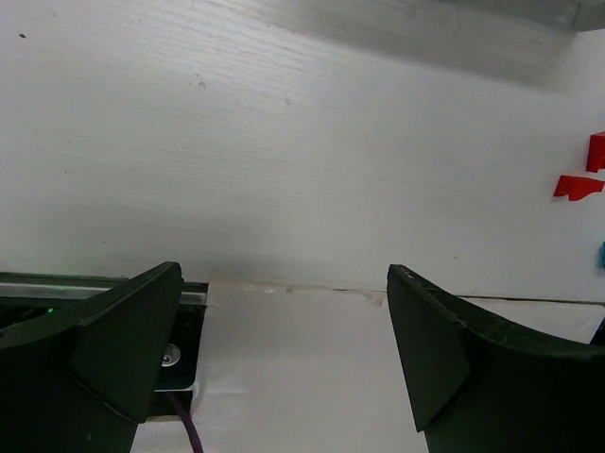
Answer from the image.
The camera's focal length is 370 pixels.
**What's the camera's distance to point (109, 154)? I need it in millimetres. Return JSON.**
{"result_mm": 224}

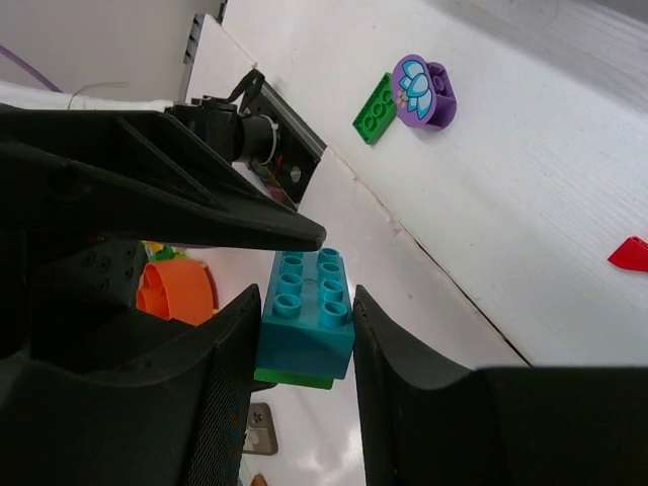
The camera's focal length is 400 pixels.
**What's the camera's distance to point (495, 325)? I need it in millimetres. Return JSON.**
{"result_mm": 333}

